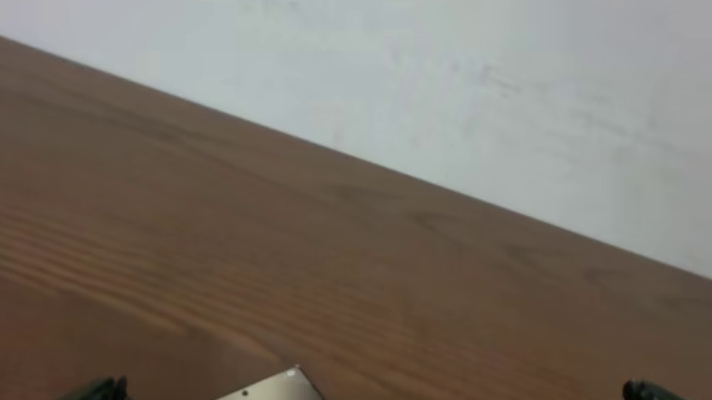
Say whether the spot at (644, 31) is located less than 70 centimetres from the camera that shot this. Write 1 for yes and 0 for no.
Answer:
1
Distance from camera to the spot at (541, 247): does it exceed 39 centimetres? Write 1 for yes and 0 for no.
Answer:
1
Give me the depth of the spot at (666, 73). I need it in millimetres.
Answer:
The camera is 539 millimetres from the spot at (666, 73).
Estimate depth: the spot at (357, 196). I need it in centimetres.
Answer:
The spot at (357, 196) sits about 53.9 centimetres away.
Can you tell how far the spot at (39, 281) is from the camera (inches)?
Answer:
Its depth is about 12.3 inches.
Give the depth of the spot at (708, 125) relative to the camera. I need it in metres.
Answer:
About 0.560 metres.
